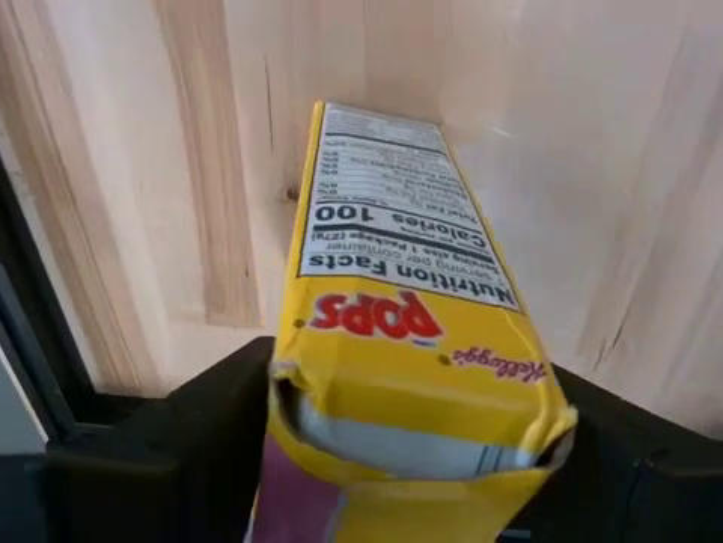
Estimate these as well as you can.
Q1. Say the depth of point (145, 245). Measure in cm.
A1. Approx. 19.7cm

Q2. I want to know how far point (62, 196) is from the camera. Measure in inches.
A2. Approx. 7.4in

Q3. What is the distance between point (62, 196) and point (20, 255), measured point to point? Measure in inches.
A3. Approx. 1.3in

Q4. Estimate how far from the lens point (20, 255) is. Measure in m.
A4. Approx. 0.192m

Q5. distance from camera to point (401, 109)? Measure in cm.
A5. Approx. 16.1cm

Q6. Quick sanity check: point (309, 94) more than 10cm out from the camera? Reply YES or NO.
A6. YES

